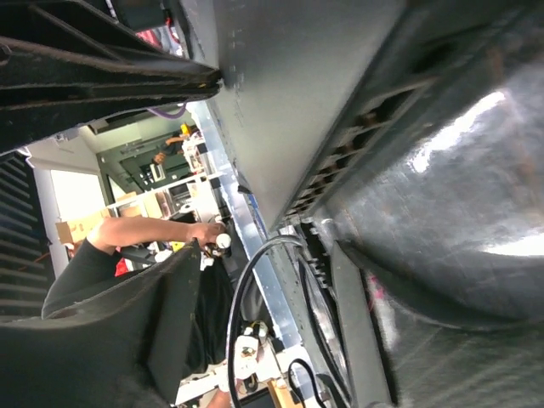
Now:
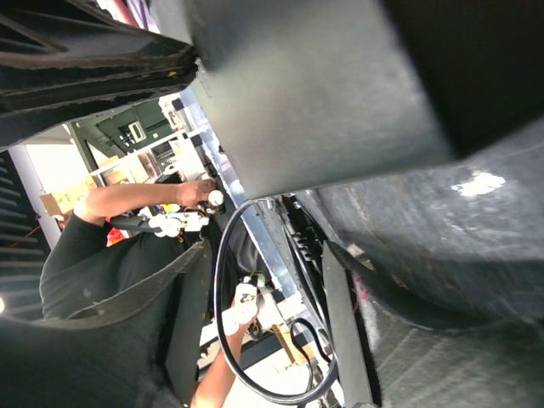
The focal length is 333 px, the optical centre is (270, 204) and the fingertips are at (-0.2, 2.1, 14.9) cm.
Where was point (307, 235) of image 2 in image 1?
[324, 260]
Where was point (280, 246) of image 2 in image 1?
[286, 286]
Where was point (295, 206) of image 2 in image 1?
[312, 233]
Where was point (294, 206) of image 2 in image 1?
[311, 232]
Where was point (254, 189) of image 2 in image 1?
[273, 209]
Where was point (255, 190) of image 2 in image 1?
[274, 210]
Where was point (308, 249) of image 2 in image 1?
[325, 275]
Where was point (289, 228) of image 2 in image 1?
[306, 254]
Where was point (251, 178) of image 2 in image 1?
[272, 199]
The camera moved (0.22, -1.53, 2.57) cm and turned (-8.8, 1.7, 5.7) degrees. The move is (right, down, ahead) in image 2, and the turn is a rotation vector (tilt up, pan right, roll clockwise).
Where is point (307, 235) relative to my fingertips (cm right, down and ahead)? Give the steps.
Same point in image 1: (324, 260)
Lens distortion: small
With the camera's turn undone = (324, 260) rotated by (8.8, -1.7, -5.7) degrees = (316, 203)
Shift in y = 203 - 235 = -32 px
Pixels from centre = 203 - 204 = -1 px
Depth = (focal length × move down - pixels from centre × move ahead) / shift = (333 × (-1.53) - (-1) × 2.57) / (-32) = (-509.49 - (-2.57)) / (-32) = -506.92 / (-32) = 15.8 cm
Right of the camera = (x - centre x) × depth / focal length = (307 - 270) × 15.8 / 333 = 1.8 cm
Down from the camera = (y - centre y) × depth / focal length = (235 - 204) × 15.8 / 333 = 1.5 cm
From the fingertips = (right, down, depth) - fingertips = (1.8, 1.5, 15.8) - (-0.2, 2.1, 14.9) = (2.0, -0.6, 0.9) cm
Between the fingers? maybe
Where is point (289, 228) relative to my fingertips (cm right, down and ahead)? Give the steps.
Same point in image 1: (306, 254)
Lens distortion: small
With the camera's turn undone = (306, 254) rotated by (8.8, -1.7, -5.7) degrees = (298, 199)
Shift in y = 199 - 228 = -29 px
Pixels from centre = 199 - 204 = -5 px
Depth = (focal length × move down - pixels from centre × move ahead) / shift = (333 × (-1.53) - (-5) × 2.57) / (-29) = (-509.49 - (-12.85)) / (-29) = -496.64 / (-29) = 17.1 cm
Right of the camera = (x - centre x) × depth / focal length = (289 - 270) × 17.1 / 333 = 1.0 cm
Down from the camera = (y - centre y) × depth / focal length = (228 - 204) × 17.1 / 333 = 1.2 cm
From the fingertips = (right, down, depth) - fingertips = (1.0, 1.2, 17.1) - (-0.2, 2.1, 14.9) = (1.2, -0.9, 2.2) cm
Between the fingers? no
